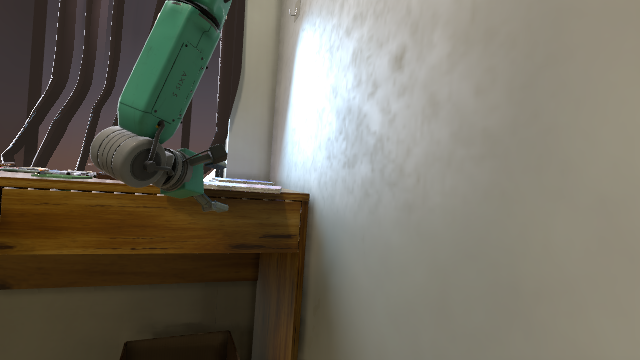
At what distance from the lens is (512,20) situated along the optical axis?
322mm

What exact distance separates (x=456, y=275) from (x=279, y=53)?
113.5cm

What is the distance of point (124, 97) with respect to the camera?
465mm

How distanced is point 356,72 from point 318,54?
0.256m

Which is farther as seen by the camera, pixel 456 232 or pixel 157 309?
pixel 157 309

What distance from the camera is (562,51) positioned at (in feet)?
0.903

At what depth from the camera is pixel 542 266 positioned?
0.279 m

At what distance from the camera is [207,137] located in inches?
54.20

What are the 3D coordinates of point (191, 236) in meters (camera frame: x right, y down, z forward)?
(-0.281, 0.123, 0.743)

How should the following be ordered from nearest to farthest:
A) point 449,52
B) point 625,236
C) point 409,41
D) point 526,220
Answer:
1. point 625,236
2. point 526,220
3. point 449,52
4. point 409,41

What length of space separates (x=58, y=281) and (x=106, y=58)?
78.5 cm

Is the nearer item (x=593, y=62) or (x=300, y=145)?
(x=593, y=62)

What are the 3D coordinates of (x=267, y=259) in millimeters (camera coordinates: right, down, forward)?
(-177, 269, 1149)

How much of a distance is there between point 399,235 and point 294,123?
634 millimetres

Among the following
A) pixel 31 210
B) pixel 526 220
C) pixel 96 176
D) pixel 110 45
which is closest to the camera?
pixel 526 220

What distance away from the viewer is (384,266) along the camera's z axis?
503 mm

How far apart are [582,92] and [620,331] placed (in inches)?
6.71

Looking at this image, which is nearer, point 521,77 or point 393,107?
point 521,77

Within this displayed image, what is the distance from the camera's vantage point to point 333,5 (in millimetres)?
778

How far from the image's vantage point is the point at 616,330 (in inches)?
8.99

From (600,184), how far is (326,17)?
0.721 metres

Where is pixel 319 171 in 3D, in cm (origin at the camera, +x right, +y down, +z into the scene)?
(-0.1, -2.0, 79.2)

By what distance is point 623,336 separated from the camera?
0.737 ft
